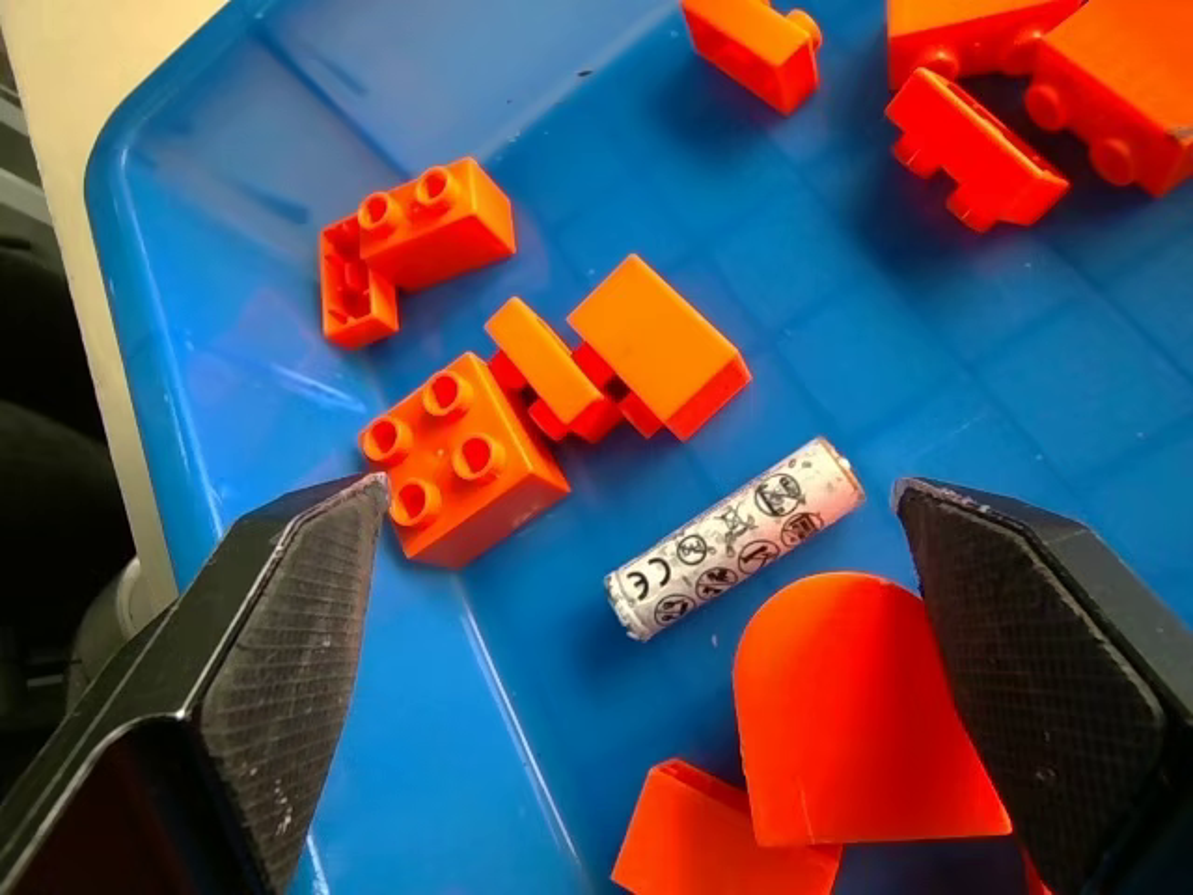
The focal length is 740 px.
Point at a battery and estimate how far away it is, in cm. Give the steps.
Location: (809, 489)
Edges: (618, 614), (849, 464)
Size in pixels = √((849 - 618)² + (614 - 464)²) = 275 px
True size ≈ 4.8 cm
Depth = focal length × true size / size in pixels = 740 × 4.8 / 275 = 12.9 cm
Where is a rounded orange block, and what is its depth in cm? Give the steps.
Location: (860, 754)
Edges: (848, 573), (882, 839)
Size in pixels = √((882 - 848)² + (839 - 573)²) = 268 px
True size ≈ 3.2 cm
Depth = focal length × true size / size in pixels = 740 × 3.2 / 268 = 8.8 cm
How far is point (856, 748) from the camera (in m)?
0.092
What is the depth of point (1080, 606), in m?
0.065
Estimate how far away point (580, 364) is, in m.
0.152
